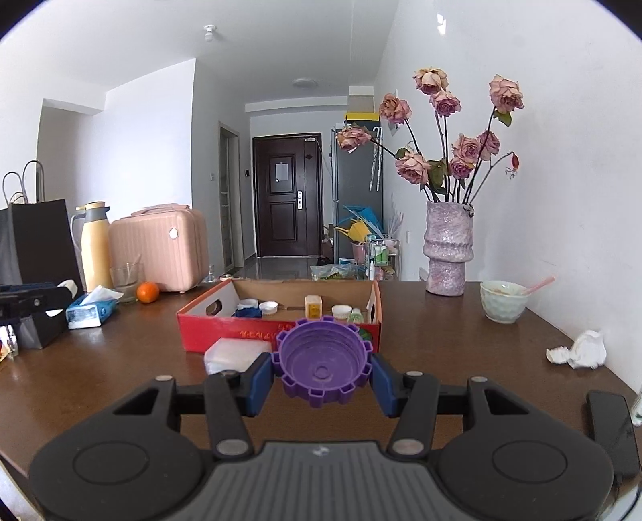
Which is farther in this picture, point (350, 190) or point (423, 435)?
point (350, 190)

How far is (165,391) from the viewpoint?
77mm

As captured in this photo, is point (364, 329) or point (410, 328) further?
point (410, 328)

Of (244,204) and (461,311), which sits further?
(244,204)

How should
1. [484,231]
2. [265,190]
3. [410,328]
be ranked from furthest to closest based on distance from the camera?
[265,190], [484,231], [410,328]

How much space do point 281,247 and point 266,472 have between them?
509.2 centimetres

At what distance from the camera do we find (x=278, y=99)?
13.040 ft

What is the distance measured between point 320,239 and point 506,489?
5.002 metres

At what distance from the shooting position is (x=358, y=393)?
14.24 inches

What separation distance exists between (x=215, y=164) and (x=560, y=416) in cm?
380.6

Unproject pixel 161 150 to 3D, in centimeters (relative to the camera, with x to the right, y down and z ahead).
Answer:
(-168.5, -146.9, 255.9)

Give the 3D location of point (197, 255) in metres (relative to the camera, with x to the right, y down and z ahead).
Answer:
(-0.351, -0.096, 0.788)

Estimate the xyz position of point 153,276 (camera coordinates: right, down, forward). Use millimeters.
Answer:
(-482, -38, 756)

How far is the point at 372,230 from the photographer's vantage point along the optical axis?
264.4 cm

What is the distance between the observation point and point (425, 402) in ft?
0.251

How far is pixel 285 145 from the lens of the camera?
14.837 ft

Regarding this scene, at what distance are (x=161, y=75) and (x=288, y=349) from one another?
3662 millimetres

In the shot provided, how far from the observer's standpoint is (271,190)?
4761mm

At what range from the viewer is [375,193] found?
3.092 meters

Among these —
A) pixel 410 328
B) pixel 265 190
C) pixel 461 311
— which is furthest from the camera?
pixel 265 190

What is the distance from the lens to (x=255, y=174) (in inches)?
184.53

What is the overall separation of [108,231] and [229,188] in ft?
11.880

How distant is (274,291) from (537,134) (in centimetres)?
73.0
